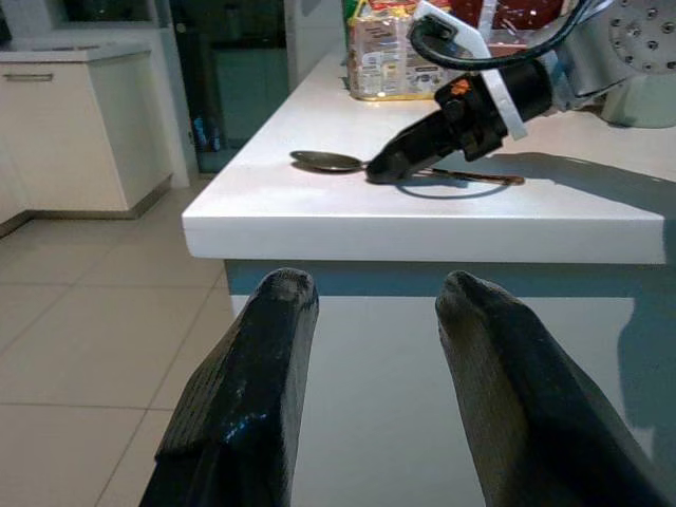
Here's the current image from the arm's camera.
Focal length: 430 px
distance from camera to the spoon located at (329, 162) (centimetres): 37
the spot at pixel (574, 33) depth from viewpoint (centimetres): 27
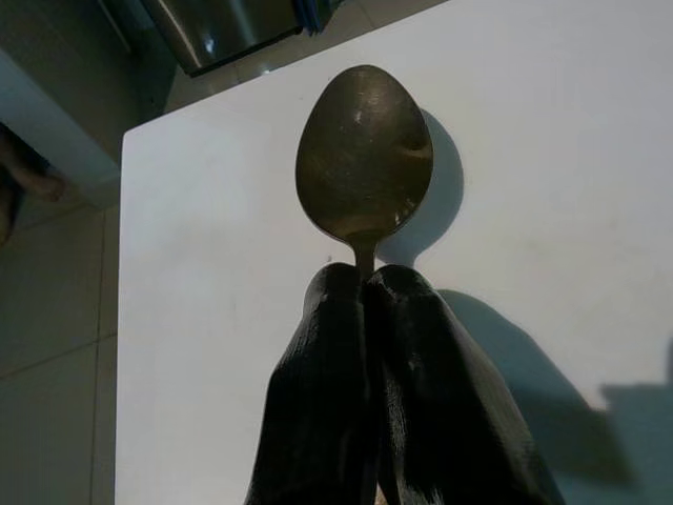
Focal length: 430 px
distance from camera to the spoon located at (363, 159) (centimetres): 14
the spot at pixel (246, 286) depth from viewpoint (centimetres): 14
